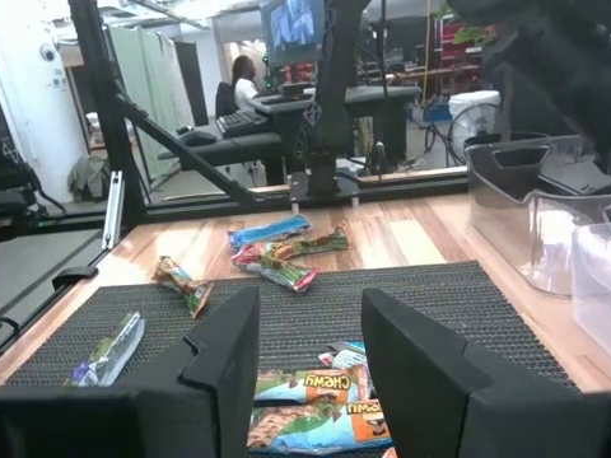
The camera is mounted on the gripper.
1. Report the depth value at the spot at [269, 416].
28.3 cm
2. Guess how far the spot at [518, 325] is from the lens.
39.3 cm
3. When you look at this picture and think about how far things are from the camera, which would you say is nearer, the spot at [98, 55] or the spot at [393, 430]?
The spot at [393, 430]
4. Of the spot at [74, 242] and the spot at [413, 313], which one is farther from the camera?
The spot at [74, 242]
